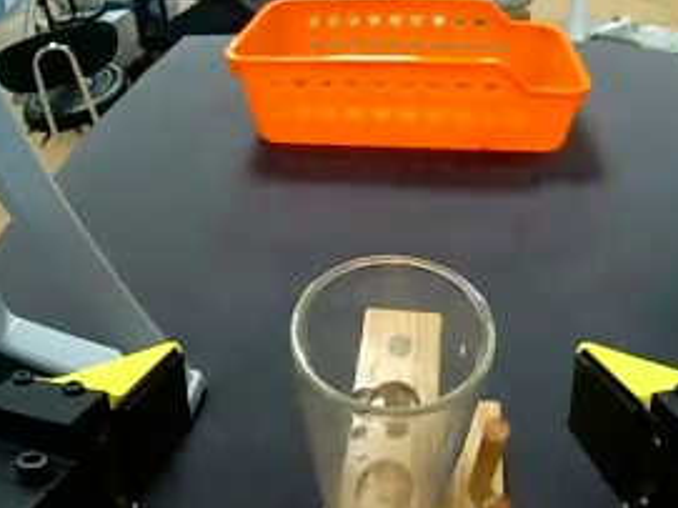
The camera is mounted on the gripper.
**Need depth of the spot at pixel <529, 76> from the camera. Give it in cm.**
It's about 48 centimetres away.

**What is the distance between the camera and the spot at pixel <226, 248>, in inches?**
The depth is 14 inches.

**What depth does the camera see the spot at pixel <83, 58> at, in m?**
The camera is 1.05 metres from the spot at pixel <83, 58>.

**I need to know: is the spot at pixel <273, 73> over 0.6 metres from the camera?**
nope

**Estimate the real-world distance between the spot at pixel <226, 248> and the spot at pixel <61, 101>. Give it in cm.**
Close to 107 centimetres.

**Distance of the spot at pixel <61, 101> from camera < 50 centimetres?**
nope

